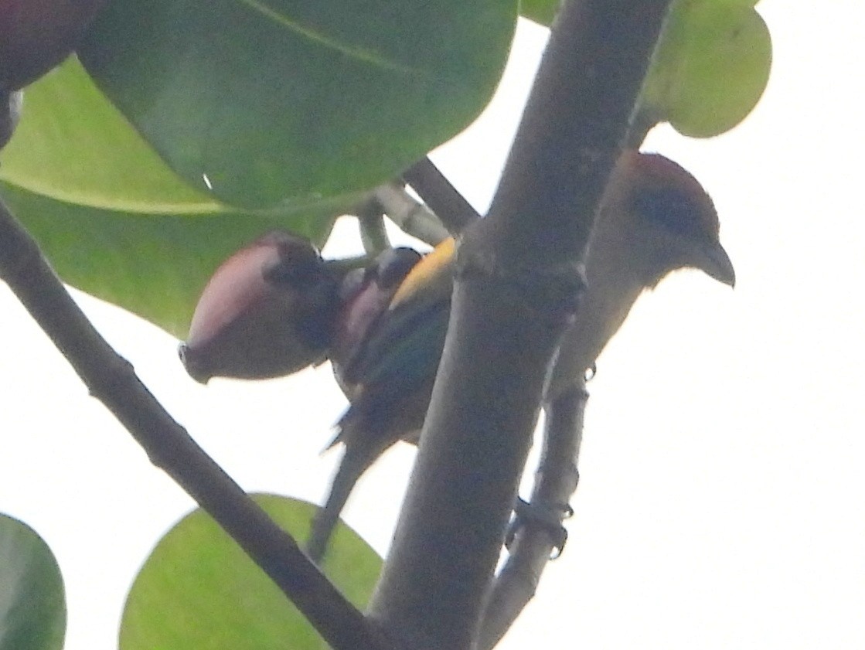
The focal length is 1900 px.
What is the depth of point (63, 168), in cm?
52.5
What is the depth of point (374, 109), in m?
0.415
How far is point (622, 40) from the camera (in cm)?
36.9
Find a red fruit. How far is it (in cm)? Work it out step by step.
Pixel: (263, 312)
Endpoints: (190, 374), (324, 262)
Apparent size = √((324 − 190)² + (374 − 262)²) = 175 px
Real size ≈ 4.7 cm
Depth = focal length × real size ÷ apparent size = 1900 × 4.7 ÷ 175 = 51.0 cm
